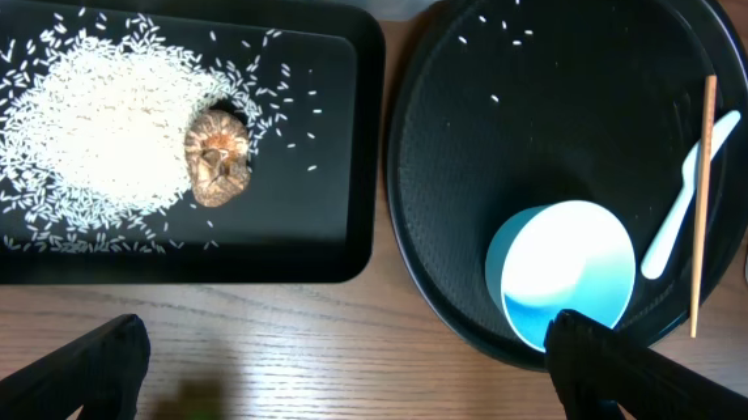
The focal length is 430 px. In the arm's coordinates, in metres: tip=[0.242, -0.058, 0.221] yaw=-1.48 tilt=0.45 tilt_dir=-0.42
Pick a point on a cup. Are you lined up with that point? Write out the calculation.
Cup: pixel (561, 258)
Where the gripper would land: (276, 209)
Gap right in the image ≈ 0.239 m
Gap up in the image ≈ -0.045 m
Image right, in the arm's axes = (cos(yaw), sin(yaw)) = (cos(-1.48), sin(-1.48)) = (0.091, -0.996)
Image up, in the arm's axes = (-sin(yaw), cos(yaw)) = (0.996, 0.091)
Move = gap right × image right + gap up × image up = 0.239 × (0.091, -0.996) + (-0.045) × (0.996, 0.091) = (-0.023, -0.242) m
Target = tip + move = (0.242, -0.058) + (-0.023, -0.242) = (0.219, -0.300) m
Distance to move = √((-0.023)² + (-0.242)²) = 0.243 m
Lined up (within 0.02 m)? 0.243 ≥ 0.02, so no
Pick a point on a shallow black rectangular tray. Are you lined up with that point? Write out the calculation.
Shallow black rectangular tray: pixel (294, 229)
Where the gripper would land: (276, 209)
Gap right in the image ≈ 0.014 m
Gap up in the image ≈ -0.015 m
Image right, in the arm's axes = (cos(yaw), sin(yaw)) = (cos(-1.48), sin(-1.48)) = (0.091, -0.996)
Image up, in the arm's axes = (-sin(yaw), cos(yaw)) = (0.996, 0.091)
Move = gap right × image right + gap up × image up = 0.014 × (0.091, -0.996) + (-0.015) × (0.996, 0.091) = (-0.014, -0.015) m
Target = tip + move = (0.242, -0.058) + (-0.014, -0.015) = (0.228, -0.073) m
Distance to move = √((-0.014)² + (-0.015)²) = 0.021 m
Lined up (within 0.02 m)? 0.021 ≥ 0.02, so no
